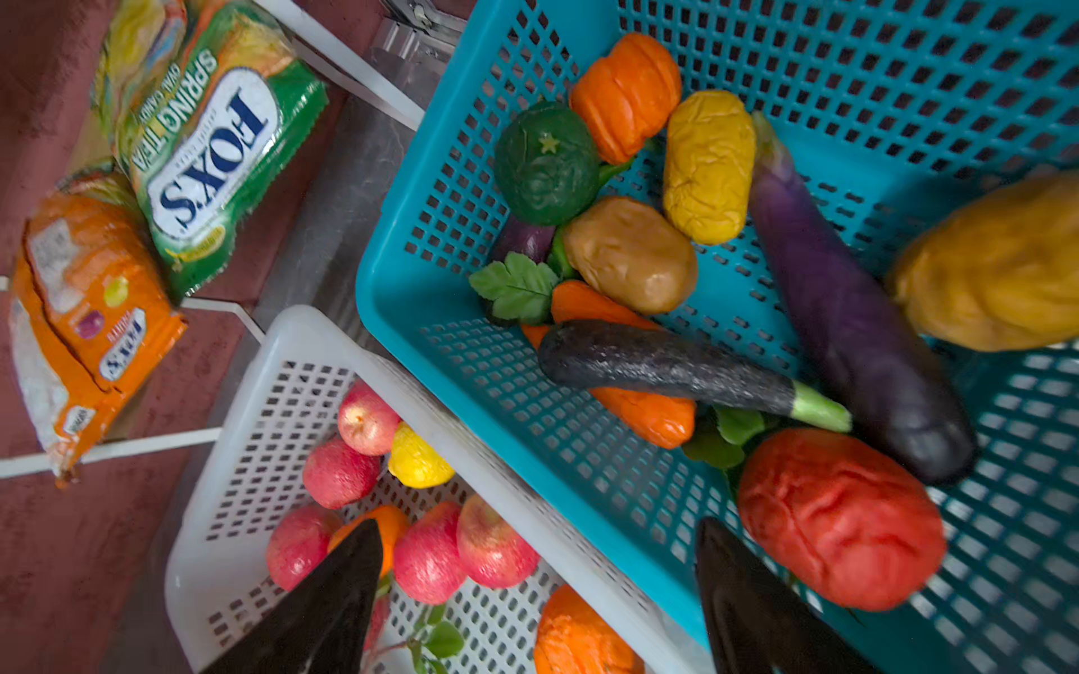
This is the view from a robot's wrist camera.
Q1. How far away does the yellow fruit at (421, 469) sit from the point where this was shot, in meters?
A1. 0.271

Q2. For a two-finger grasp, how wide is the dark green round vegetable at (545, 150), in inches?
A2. 2.4

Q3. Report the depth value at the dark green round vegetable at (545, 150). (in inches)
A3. 8.6

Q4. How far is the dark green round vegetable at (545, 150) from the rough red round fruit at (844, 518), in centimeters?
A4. 21.7

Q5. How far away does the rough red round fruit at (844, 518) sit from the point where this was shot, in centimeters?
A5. 15.6

